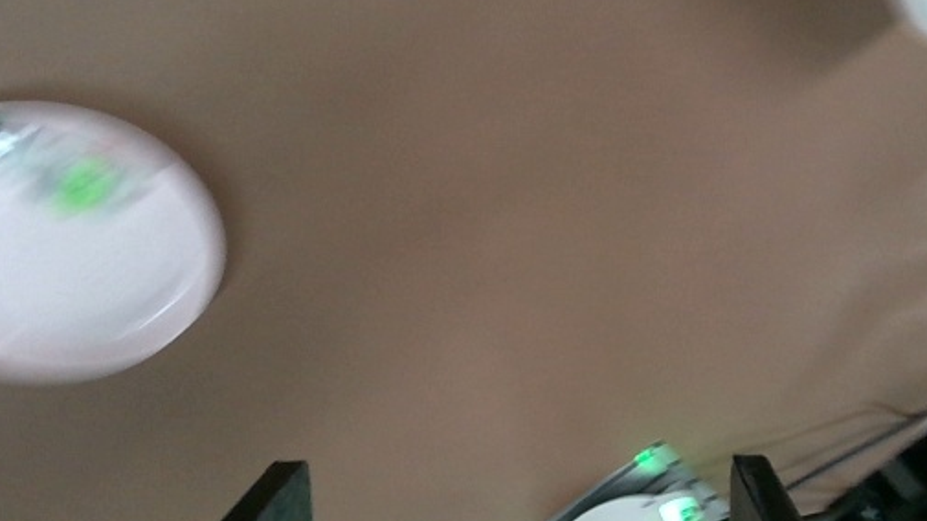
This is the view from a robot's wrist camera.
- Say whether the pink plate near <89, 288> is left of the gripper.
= Yes
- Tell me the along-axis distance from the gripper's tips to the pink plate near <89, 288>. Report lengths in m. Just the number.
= 0.300
